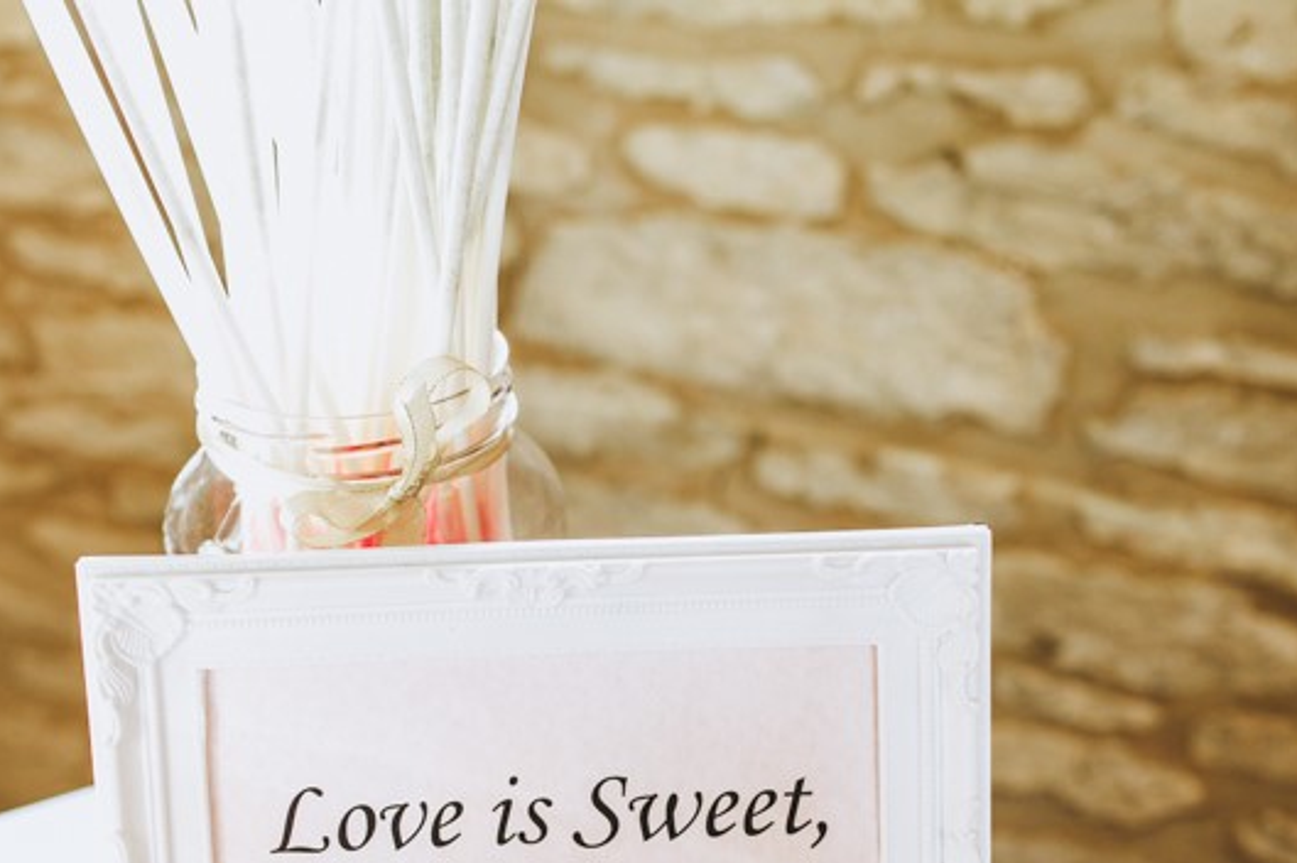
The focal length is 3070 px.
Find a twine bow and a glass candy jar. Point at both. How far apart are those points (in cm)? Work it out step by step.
Twine bow: pixel (420, 454), depth ~ 81.0 cm
Glass candy jar: pixel (371, 471), depth ~ 82.5 cm
Offset across the image ~ 1.4 cm
Depth offset = 82.5 - 81.0 = 1.5 cm
Straight-line distance = sqrt(offset across the image**2 + depth offset**2) = sqrt(1.4**2 + 1.5**2) = 2.1 cm
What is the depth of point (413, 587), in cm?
79.3
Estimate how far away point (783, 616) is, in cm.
80.1
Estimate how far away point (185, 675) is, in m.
0.79
